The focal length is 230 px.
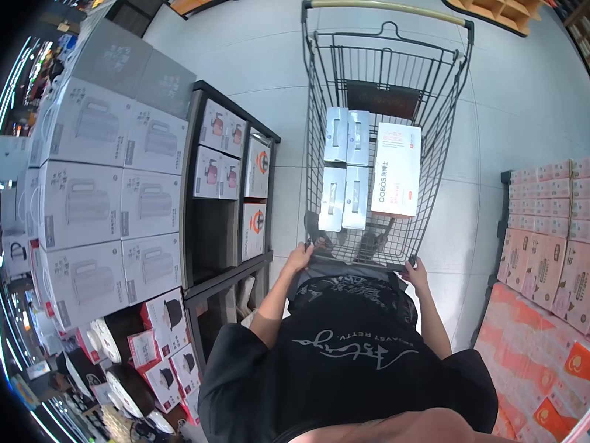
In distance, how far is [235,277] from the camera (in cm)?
109.3

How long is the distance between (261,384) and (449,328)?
5.614 feet

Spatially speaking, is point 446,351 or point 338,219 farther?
point 338,219

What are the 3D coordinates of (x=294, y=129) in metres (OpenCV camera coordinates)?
(-0.017, -0.622, 1.451)

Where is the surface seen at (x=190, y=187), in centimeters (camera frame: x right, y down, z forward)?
(-37.3, -11.9, 74.2)

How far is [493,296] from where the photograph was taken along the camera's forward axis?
99.6cm

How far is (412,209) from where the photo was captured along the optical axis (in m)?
0.643

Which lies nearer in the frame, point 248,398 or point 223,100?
point 248,398

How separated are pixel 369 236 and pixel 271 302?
1039 millimetres

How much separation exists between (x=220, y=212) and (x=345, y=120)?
72.8 cm

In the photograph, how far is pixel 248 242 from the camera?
123.0 centimetres

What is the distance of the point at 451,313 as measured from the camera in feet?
4.092

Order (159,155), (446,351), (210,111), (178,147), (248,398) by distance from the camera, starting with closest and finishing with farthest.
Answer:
(248,398) → (446,351) → (159,155) → (178,147) → (210,111)

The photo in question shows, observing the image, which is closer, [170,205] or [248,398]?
[248,398]

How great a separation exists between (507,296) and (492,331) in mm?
267

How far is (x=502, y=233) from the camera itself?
1027 mm

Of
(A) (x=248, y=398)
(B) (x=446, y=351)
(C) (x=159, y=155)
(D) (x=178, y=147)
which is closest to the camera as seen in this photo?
(A) (x=248, y=398)

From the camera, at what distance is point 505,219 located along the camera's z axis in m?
1.018

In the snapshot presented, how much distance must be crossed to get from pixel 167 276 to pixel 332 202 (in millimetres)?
609

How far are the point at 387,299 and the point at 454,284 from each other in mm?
1179

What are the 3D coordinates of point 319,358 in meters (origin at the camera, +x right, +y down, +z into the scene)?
(0.027, 0.175, 0.253)

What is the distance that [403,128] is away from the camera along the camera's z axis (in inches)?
25.82

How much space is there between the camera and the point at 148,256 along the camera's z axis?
1.915 feet
